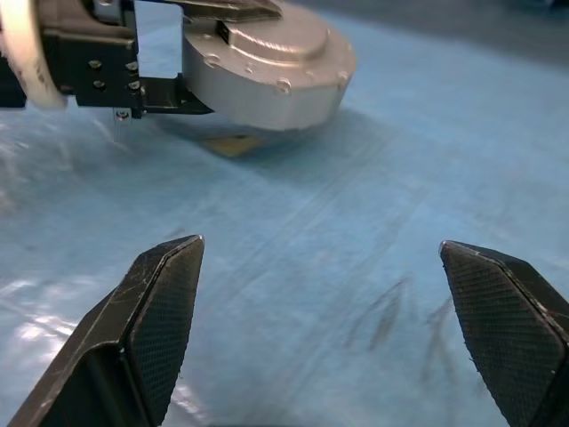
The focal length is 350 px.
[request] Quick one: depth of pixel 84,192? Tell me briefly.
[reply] 190 millimetres or so.
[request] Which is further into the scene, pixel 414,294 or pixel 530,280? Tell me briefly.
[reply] Pixel 414,294, by depth.
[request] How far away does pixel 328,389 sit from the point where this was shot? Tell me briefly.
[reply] Maybe 124 millimetres.
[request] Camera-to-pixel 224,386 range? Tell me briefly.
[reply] It's about 124 millimetres away.
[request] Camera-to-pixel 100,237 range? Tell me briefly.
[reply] That's 169 millimetres.
